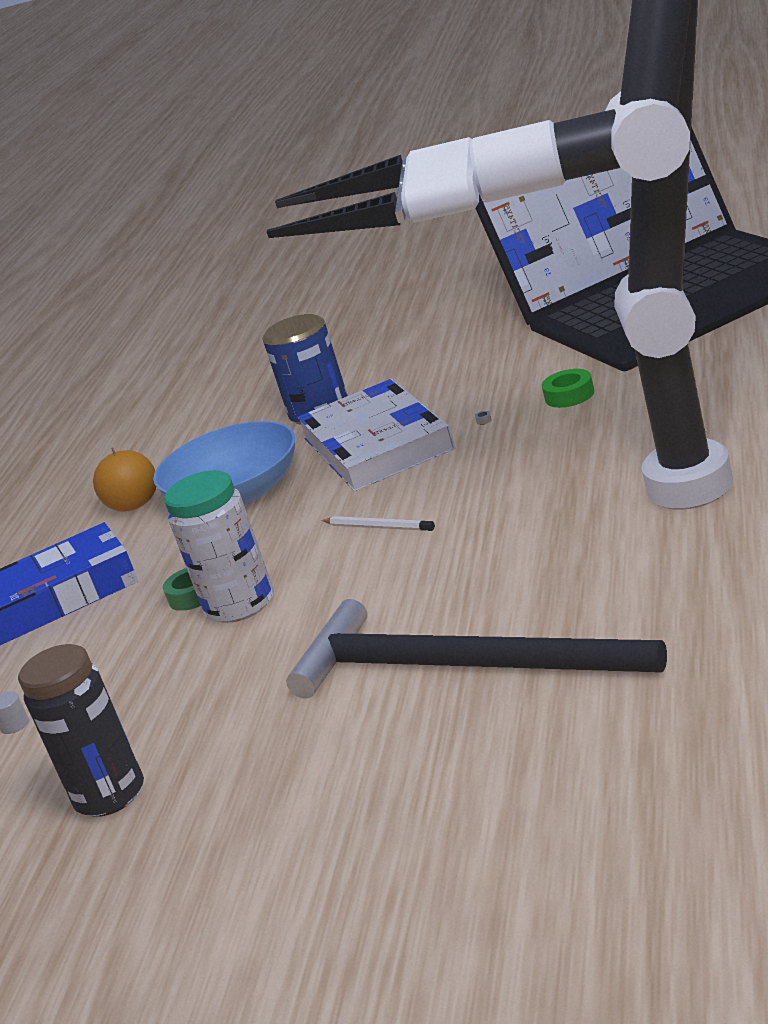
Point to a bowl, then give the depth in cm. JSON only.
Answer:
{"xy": [234, 457], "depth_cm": 177.1}

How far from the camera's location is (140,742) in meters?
1.347

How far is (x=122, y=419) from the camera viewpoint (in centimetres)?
200.4

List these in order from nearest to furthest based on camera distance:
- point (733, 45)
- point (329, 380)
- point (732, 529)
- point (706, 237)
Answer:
1. point (732, 529)
2. point (329, 380)
3. point (706, 237)
4. point (733, 45)

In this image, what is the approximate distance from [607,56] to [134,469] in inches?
62.78

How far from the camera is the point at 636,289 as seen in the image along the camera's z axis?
136.1cm

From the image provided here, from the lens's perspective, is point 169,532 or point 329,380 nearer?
point 169,532

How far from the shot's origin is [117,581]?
159.5 cm

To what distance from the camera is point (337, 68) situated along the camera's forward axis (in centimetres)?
346.2

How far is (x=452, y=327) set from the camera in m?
1.973

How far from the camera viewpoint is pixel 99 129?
3.579 meters

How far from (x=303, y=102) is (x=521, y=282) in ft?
5.010

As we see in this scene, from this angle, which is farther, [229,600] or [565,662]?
[229,600]

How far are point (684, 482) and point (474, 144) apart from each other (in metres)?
0.362

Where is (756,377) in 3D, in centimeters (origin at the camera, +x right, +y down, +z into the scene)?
(38.4, -13.9, 163.0)

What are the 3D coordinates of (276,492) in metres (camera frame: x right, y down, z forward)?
(-0.115, -0.021, 1.699)

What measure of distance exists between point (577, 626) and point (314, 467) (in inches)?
19.38

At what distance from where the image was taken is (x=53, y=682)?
1206mm
